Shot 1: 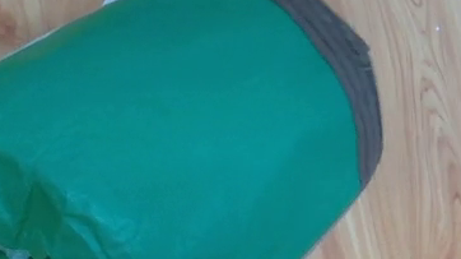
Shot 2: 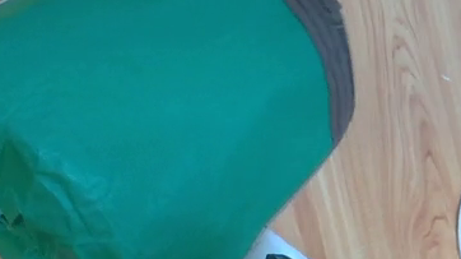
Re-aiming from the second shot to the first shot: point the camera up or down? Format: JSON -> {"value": "up"}
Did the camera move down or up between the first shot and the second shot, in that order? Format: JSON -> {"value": "down"}
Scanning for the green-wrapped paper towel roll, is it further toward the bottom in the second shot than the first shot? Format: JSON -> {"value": "no"}
